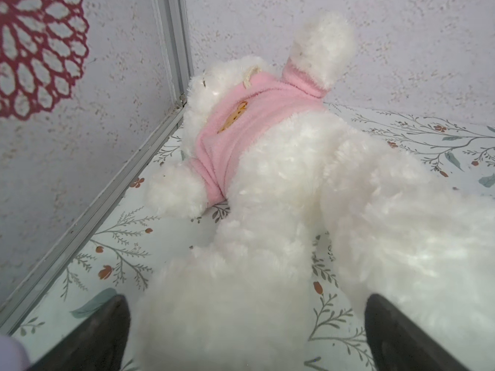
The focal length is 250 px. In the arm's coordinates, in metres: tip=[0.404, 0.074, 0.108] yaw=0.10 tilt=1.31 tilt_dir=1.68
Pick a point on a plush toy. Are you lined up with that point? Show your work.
Plush toy: pixel (427, 244)
Spot straight below the gripper: (254, 370)
Error right in the image ≈ 0.067 m
Error up in the image ≈ 0.013 m
Image right, in the arm's axes = (cos(yaw), sin(yaw)) = (cos(0.10), sin(0.10)) = (0.995, 0.100)
Image up, in the arm's axes = (-sin(yaw), cos(yaw)) = (-0.100, 0.995)
Move = error right × image right + error up × image up = 0.067 × (0.995, 0.100) + 0.013 × (-0.100, 0.995) = (0.065, 0.020) m
Target = tip + move = (0.404, 0.074) + (0.065, 0.020) = (0.469, 0.094) m
Length of the move = √(0.065² + 0.020²) = 0.068 m
Lined up (within 0.02 m)? 0.068 ≥ 0.02, so no
